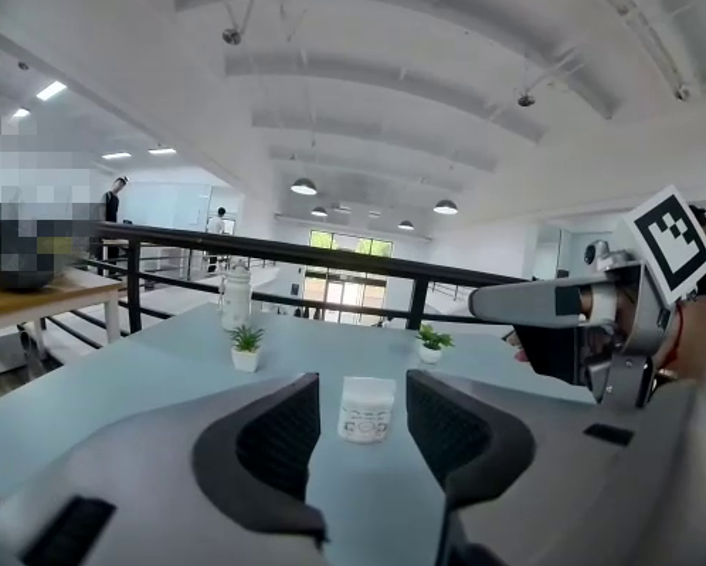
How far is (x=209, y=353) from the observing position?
1.397ft

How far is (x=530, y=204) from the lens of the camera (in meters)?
3.458

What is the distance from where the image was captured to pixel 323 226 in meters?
6.983

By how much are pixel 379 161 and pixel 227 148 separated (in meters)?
3.488

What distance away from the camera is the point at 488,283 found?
89.9cm

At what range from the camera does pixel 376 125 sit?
3793 millimetres

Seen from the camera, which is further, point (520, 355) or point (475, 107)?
point (475, 107)

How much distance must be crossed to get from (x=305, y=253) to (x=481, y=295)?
767 mm

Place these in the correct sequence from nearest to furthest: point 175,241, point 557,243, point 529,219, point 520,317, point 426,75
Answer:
point 520,317 < point 175,241 < point 426,75 < point 529,219 < point 557,243

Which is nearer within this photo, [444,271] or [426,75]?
[444,271]

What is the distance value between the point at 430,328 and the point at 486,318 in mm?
457

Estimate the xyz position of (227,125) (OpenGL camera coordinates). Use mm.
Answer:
(-2395, 2898, -3148)

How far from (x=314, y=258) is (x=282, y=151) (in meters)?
5.604

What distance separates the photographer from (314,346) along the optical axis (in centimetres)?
57.5

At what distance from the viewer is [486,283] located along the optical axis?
35.39 inches

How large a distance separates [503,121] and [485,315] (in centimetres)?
462.3

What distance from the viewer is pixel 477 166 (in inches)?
166.51

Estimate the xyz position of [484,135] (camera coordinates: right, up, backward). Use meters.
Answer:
(2.603, 2.958, -3.306)

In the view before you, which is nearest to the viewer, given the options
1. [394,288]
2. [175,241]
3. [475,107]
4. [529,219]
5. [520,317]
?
[520,317]

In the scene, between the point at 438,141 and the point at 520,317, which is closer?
the point at 520,317

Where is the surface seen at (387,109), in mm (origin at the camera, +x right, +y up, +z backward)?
(609, 3226, -3275)

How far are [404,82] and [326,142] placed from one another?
240.5 cm

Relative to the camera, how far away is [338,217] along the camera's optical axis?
280.02 inches
